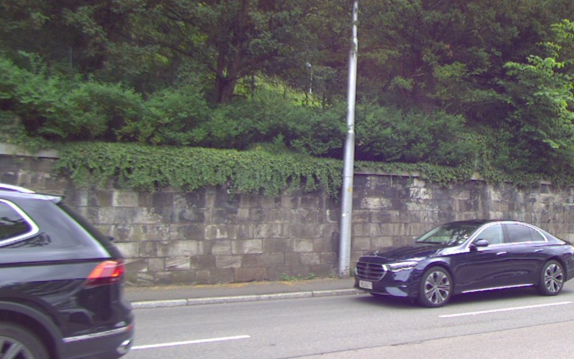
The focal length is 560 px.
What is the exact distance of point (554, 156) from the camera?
1599 cm

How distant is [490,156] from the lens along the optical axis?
49.0 ft

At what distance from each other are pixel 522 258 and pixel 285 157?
209 inches

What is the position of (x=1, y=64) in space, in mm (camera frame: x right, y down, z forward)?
(-4668, -1809, 10235)

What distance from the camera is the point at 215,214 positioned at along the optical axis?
38.5 feet

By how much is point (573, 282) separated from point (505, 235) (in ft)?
6.30

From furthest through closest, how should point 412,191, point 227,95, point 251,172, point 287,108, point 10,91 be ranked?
point 227,95, point 412,191, point 287,108, point 251,172, point 10,91

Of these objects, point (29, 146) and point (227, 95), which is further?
point (227, 95)

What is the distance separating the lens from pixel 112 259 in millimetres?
4706

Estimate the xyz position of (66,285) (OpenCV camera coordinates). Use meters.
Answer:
(-1.58, 0.75, 4.34)

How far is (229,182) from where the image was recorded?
11752 millimetres

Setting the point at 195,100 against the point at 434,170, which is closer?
the point at 195,100

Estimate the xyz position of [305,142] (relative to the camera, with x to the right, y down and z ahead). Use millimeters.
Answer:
(433, -786, 12644)

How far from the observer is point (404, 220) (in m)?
13.6

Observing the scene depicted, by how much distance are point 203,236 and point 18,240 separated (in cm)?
734

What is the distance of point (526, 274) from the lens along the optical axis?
10260mm

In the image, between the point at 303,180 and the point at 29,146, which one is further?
the point at 303,180

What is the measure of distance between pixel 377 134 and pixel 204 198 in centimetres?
431

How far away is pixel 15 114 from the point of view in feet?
34.5

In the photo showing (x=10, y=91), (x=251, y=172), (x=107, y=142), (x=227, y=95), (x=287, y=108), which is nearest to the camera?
(x=10, y=91)

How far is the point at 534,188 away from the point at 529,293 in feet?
21.5

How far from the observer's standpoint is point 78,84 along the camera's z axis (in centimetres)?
1065

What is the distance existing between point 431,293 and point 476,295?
47.3 inches
